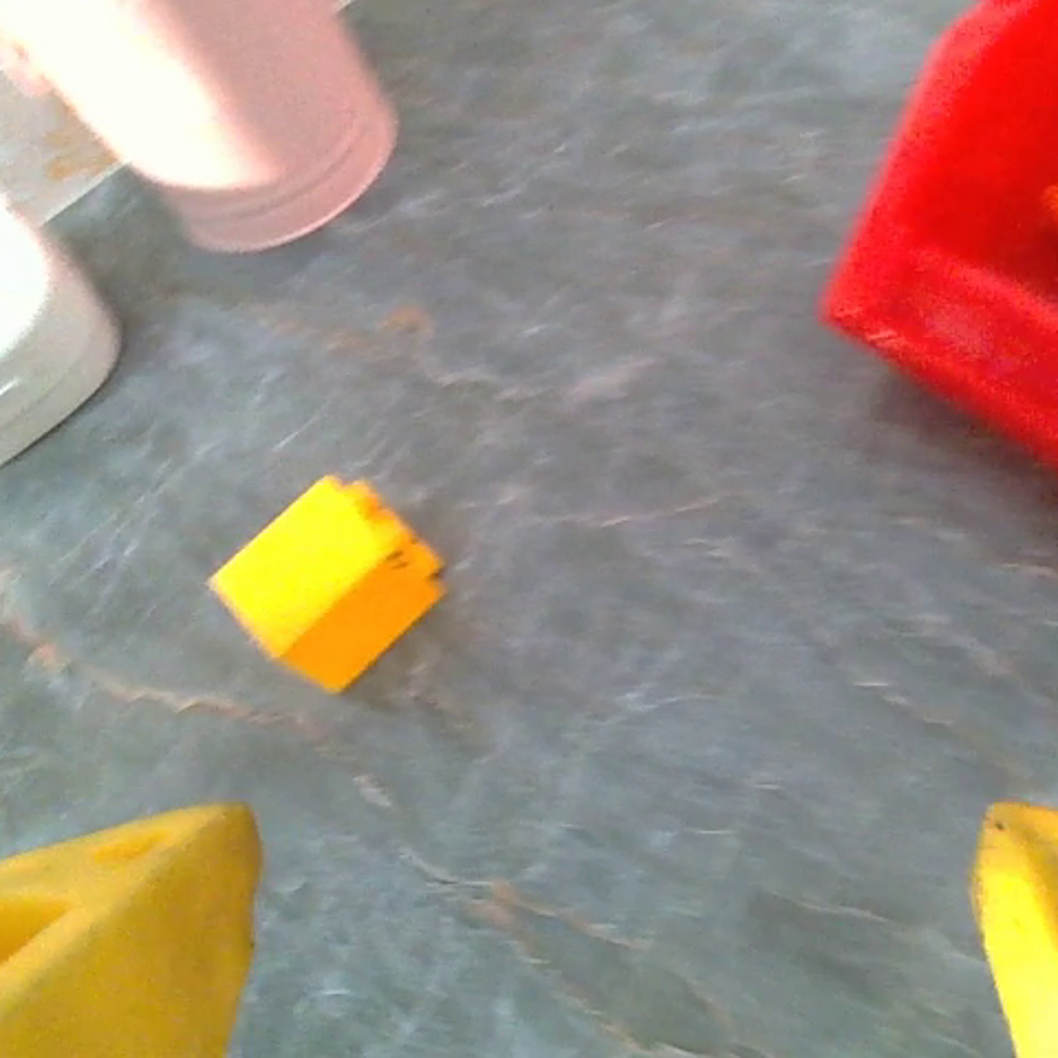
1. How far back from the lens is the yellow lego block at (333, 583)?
206 mm
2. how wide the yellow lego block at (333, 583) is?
43 mm
